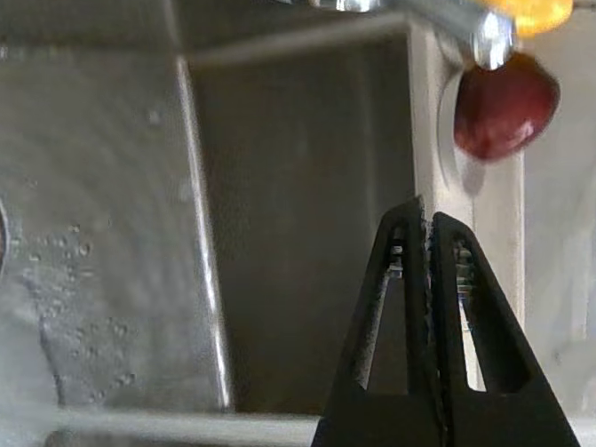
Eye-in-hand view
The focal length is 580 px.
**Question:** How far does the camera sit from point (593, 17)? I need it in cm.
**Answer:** Approximately 50.0 cm.

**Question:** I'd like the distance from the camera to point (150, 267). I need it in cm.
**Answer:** Approximately 49.2 cm.

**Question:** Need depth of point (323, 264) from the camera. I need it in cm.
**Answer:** Approximately 50.0 cm.

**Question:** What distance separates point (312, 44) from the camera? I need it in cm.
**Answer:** Approximately 47.2 cm.

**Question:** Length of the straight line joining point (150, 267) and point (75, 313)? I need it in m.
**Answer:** Approximately 0.076 m.

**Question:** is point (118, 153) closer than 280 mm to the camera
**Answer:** No.

